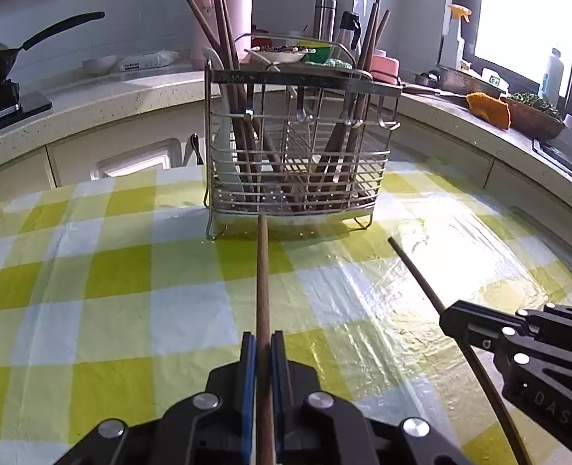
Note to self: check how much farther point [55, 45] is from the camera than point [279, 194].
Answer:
That's about 34.9 centimetres.
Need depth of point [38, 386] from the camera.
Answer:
I'd estimate 13.0 centimetres.
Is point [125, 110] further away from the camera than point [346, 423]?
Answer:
Yes.
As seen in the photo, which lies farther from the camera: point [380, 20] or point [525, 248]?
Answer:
Probably point [525, 248].
